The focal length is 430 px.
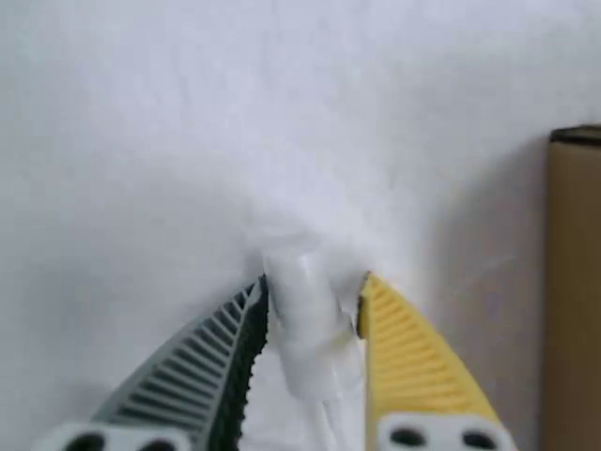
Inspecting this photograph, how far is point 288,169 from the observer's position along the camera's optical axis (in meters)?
0.131

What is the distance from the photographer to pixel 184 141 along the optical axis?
0.422 ft

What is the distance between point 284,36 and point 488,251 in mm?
93

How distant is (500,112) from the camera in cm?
12.5

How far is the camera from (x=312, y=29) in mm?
118

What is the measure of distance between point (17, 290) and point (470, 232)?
15.3 cm

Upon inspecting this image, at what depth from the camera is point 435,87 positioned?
0.123m

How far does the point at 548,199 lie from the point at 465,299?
4.1 centimetres

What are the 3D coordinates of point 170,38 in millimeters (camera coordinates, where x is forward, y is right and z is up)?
(118, -34, 51)

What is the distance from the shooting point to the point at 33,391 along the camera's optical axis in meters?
0.158

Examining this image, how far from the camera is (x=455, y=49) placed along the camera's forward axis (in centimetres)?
11.9

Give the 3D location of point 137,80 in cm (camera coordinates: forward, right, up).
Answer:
(12.2, -4.5, 4.1)

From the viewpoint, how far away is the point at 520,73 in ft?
0.396

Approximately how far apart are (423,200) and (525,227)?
35 millimetres

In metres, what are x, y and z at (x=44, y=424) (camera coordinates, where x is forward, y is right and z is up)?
(0.166, -0.098, -0.079)

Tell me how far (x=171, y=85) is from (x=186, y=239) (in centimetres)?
4.8

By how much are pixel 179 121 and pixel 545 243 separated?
0.397 feet

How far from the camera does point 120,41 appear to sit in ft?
0.389
